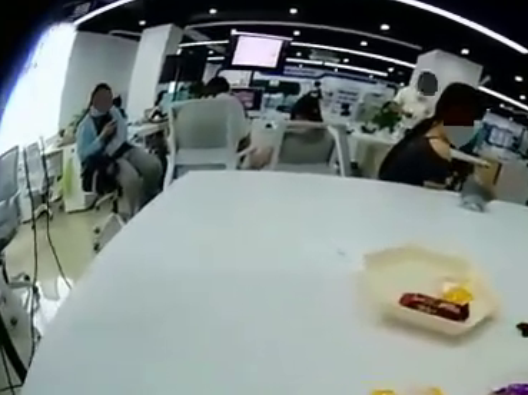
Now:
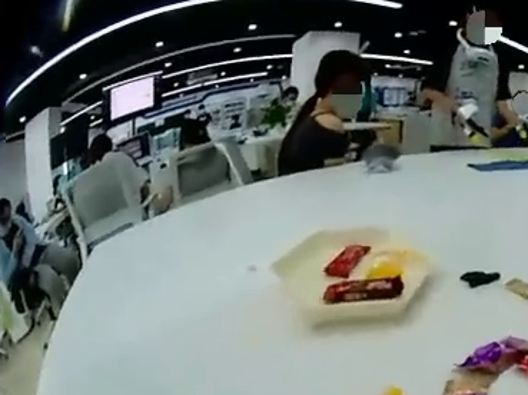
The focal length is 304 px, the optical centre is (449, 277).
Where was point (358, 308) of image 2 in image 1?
[426, 318]
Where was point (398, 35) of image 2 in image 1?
[518, 78]
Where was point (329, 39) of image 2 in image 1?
[453, 62]
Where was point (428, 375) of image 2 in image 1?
[467, 389]
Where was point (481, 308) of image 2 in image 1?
[526, 354]
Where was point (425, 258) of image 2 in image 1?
[492, 298]
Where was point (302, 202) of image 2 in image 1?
[397, 212]
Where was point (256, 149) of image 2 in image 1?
[359, 143]
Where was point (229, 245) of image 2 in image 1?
[323, 224]
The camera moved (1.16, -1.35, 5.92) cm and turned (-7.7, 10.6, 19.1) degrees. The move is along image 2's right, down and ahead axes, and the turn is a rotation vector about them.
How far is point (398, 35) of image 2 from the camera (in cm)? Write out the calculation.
In image 1: (518, 78)
Lens distortion: too large to triangulate
Depth ≈ 426.3 cm
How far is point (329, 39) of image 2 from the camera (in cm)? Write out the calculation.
In image 1: (453, 62)
Lens distortion: too large to triangulate
Depth ≈ 378.4 cm
